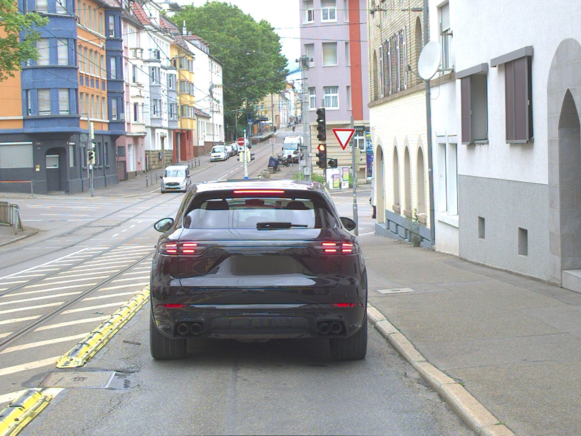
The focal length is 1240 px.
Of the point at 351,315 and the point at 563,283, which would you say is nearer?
the point at 351,315

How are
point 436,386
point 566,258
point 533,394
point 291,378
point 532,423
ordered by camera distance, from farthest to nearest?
point 566,258, point 291,378, point 436,386, point 533,394, point 532,423

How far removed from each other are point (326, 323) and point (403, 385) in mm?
819

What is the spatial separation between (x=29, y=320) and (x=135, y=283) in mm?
6933

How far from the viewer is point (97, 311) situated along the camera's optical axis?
57.2ft

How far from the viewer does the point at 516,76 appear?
1992cm

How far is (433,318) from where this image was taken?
49.3 ft

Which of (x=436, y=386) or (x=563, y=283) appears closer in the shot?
(x=436, y=386)

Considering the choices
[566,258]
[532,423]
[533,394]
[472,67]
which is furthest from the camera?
[472,67]

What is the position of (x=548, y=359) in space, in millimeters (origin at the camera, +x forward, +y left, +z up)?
(11157, -2304, -1256)

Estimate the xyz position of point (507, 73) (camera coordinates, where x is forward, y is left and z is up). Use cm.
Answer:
(2042, -356, 235)

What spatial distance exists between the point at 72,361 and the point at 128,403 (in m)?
2.41

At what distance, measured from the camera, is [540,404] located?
8.84 meters

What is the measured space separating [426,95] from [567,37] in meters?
14.8

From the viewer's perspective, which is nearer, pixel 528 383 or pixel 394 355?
pixel 528 383

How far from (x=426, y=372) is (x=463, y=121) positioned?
1546 cm

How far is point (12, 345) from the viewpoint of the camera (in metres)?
13.5

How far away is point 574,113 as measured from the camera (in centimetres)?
1631

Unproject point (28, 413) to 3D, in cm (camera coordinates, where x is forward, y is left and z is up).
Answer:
(858, 181, -134)

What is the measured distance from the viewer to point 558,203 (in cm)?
1729

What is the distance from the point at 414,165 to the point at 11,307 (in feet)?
59.5

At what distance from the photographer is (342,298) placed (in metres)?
10.5

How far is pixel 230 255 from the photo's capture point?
1045 cm
